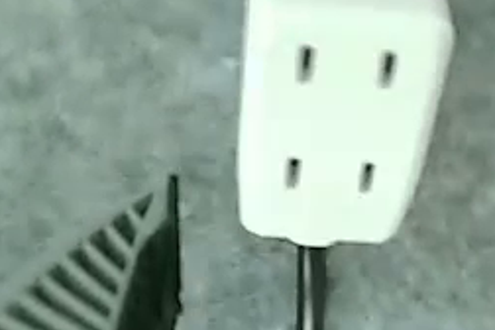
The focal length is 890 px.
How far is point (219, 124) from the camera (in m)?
0.16
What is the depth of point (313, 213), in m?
0.14
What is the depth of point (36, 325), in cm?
9.4
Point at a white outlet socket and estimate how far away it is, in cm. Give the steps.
Position in the image: (340, 95)
Endpoints: (239, 91), (437, 103)
Span in pixels = √((437 - 239)² + (103 - 91)²) = 198 px
Physical span ≈ 3.0 cm
Distance = focal length · physical span / span in pixels = 890 · 3.0 / 198 = 13.5 cm
